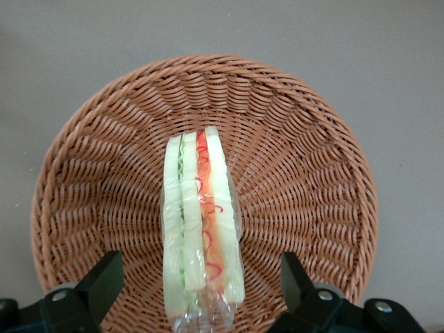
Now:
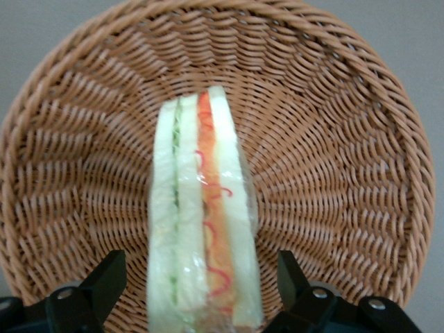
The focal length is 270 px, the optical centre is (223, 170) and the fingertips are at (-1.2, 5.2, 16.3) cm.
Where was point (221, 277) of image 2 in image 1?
[216, 268]
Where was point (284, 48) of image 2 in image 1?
[263, 99]
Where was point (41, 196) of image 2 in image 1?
[69, 212]
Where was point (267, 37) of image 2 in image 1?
[250, 91]
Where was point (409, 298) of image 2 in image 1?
[362, 293]
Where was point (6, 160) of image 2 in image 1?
[47, 183]
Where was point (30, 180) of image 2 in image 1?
[62, 198]
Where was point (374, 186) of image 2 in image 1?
[335, 205]
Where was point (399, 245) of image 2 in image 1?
[354, 251]
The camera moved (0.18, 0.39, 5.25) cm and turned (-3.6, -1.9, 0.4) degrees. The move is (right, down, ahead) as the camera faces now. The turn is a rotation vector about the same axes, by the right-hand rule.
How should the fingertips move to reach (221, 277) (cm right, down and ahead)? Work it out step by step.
Match in image 1: (216, 268)
Lens distortion: small
Without the rotation = (216, 268) rotated by (3.6, 1.9, -0.4) degrees = (226, 249)
Disparity in y = 249 - 277 = -28 px
Pixels from centre = 249 - 170 = 79 px
Depth = (focal length · move down - pixels from centre · move ahead) / disparity = (270 · 0.39 - 79 · 5.25) / (-28) = (105.3 - 414.75) / (-28) = -309.45 / (-28) = 11.1 cm
Right of the camera = (x - centre x) · depth / focal length = (221 - 223) · 11.1 / 270 = -0.1 cm
Down from the camera = (y - centre y) · depth / focal length = (277 - 170) · 11.1 / 270 = 4.4 cm
From the fingertips = (right, down, depth) - fingertips = (-0.1, 4.4, 11.1) - (-1.2, 5.2, 16.3) = (1.1, -0.8, -5.2) cm
Between the fingers? no
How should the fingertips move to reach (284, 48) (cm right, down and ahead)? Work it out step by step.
Match in image 1: (263, 99)
Lens distortion: small
Without the rotation = (263, 99) rotated by (3.6, 1.9, -0.4) degrees = (272, 80)
Disparity in y = 80 - 48 = 32 px
Pixels from centre = 80 - 170 = -90 px
Depth = (focal length · move down - pixels from centre · move ahead) / disparity = (270 · 0.39 - (-90) · 5.25) / 32 = (105.3 - (-472.5)) / 32 = 577.8 / 32 = 18.1 cm
Right of the camera = (x - centre x) · depth / focal length = (284 - 223) · 18.1 / 270 = 4.1 cm
Down from the camera = (y - centre y) · depth / focal length = (48 - 170) · 18.1 / 270 = -8.2 cm
From the fingertips = (right, down, depth) - fingertips = (4.1, -8.2, 18.1) - (-1.2, 5.2, 16.3) = (5.3, -13.4, 1.8) cm
Between the fingers? no
